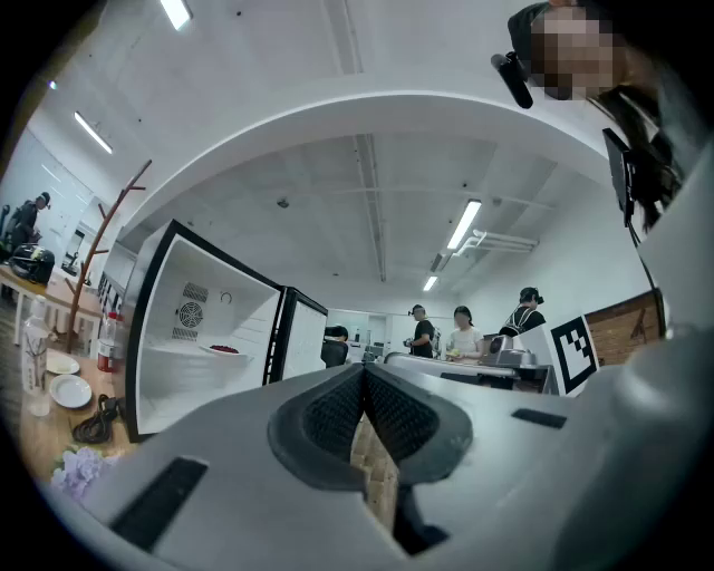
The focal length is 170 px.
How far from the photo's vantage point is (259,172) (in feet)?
7.744

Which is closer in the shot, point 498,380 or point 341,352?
point 498,380

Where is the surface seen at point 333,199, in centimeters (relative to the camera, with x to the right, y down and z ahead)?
(-47.8, -159.2, 292.6)

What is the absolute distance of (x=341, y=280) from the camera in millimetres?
5885

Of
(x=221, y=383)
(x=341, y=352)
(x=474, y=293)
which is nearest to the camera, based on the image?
(x=221, y=383)

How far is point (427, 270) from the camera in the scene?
194.83 inches

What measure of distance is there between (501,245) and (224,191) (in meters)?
5.690

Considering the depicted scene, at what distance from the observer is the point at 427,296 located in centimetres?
573.3

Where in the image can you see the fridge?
(202, 336)

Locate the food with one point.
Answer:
(224,349)

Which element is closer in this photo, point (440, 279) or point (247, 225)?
point (247, 225)

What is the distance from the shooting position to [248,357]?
0.470 metres

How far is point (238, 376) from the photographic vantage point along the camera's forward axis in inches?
18.10

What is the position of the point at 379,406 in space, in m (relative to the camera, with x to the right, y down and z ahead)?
(0.013, 0.075, 0.089)

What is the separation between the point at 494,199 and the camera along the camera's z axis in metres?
1.975

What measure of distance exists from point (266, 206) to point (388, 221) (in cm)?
261.3

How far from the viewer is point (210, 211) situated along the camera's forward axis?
10.191 feet

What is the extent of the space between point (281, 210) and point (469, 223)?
3.552 metres

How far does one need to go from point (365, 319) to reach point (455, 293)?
345.6 cm
